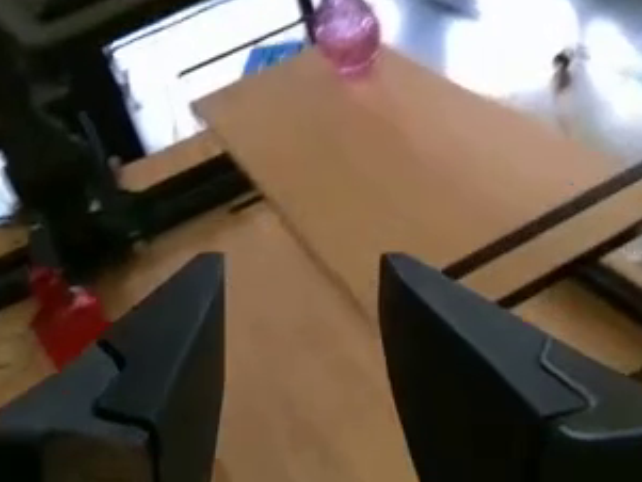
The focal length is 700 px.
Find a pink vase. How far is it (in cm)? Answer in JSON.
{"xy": [344, 13], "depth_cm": 63.5}
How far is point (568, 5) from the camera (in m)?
2.77
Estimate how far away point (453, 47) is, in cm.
277.1
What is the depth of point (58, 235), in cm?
76.2
